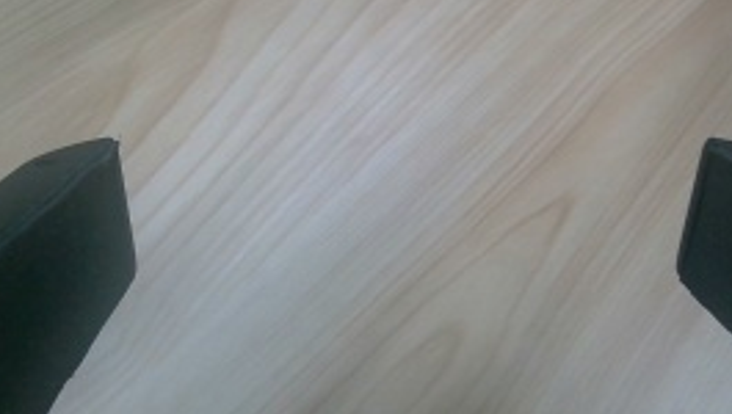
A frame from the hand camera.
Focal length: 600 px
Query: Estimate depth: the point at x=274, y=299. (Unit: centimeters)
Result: 14.9cm.
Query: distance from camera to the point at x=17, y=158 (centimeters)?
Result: 16.9cm.
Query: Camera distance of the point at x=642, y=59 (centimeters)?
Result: 19.0cm.
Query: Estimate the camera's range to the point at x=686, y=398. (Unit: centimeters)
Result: 13.8cm.
